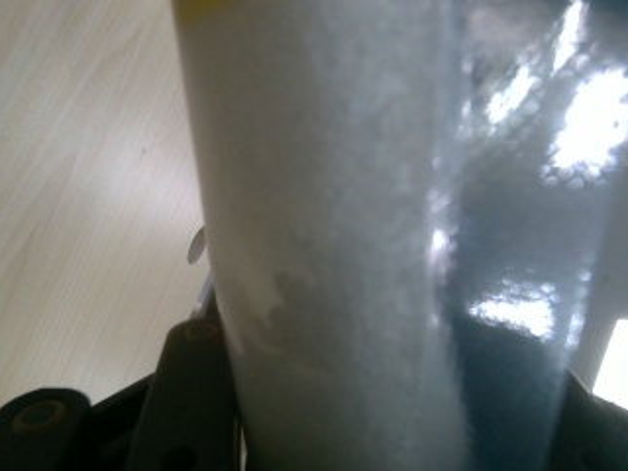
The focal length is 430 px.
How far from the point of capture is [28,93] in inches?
7.81

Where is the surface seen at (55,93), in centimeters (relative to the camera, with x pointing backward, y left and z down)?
(-21.4, 13.5, -7.5)

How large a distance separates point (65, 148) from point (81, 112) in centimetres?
2.2

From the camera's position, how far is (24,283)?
0.245m

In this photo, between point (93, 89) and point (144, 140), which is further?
point (144, 140)

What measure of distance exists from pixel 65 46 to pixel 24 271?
13.1 cm

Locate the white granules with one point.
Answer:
(324, 244)

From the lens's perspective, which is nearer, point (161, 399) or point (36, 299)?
point (161, 399)

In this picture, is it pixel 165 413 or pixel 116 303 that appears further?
pixel 116 303

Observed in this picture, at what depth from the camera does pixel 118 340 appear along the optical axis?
40.4 cm

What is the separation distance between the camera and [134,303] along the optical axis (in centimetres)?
40.7

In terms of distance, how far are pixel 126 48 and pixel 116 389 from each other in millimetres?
356

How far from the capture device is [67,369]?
0.332 metres

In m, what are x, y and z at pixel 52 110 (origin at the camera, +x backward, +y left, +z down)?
(-0.217, 0.139, -0.066)

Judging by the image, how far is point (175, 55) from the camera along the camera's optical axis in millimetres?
310

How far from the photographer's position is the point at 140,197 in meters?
0.341

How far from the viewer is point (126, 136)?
0.289m

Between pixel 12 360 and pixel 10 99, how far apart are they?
0.170 m
